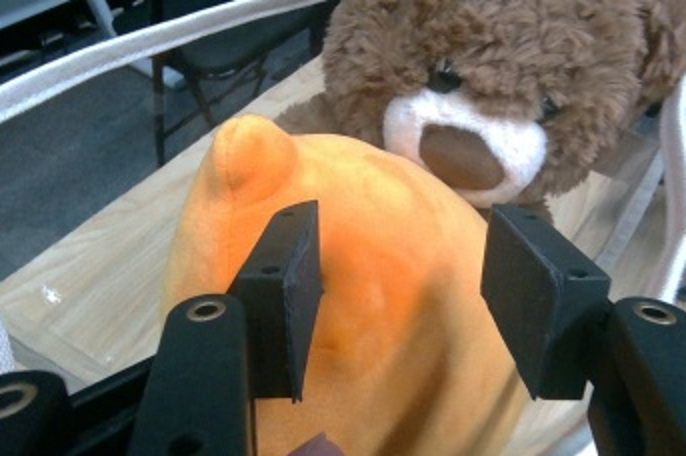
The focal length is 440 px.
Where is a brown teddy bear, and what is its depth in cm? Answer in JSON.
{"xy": [511, 75], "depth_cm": 14.2}
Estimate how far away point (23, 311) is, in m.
0.33
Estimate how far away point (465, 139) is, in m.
0.15
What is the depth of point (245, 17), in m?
0.20
